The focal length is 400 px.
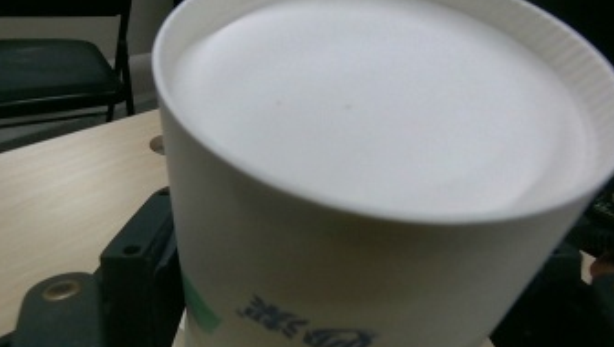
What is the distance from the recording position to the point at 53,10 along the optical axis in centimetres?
86.2

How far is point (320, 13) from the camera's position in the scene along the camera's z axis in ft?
0.261

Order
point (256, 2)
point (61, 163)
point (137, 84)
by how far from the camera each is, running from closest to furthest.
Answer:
1. point (256, 2)
2. point (61, 163)
3. point (137, 84)

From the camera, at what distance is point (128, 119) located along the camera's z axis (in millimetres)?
504

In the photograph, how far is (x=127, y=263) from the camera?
0.067 metres

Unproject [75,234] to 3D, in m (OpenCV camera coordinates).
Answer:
(-0.207, 0.055, 0.337)

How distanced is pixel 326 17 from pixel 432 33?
0.068ft

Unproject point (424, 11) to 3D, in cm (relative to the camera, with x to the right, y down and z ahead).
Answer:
(2.4, -3.3, 8.3)

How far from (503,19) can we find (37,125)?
1.666 metres

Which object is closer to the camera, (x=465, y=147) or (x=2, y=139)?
(x=465, y=147)

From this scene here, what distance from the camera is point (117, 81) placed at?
1069mm

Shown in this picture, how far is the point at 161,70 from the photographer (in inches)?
2.26

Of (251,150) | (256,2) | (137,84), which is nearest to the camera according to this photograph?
(251,150)

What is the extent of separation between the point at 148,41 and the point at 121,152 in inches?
55.53

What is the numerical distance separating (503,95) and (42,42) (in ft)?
4.607

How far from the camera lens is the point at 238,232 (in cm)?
5.0

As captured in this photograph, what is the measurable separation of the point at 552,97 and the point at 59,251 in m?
0.365

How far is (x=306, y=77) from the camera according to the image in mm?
67

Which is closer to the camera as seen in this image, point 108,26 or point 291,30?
point 291,30

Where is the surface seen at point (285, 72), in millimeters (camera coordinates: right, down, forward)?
(-4, -17, 67)

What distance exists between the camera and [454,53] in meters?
0.075

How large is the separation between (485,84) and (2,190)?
434 millimetres

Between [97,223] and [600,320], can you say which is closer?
[600,320]
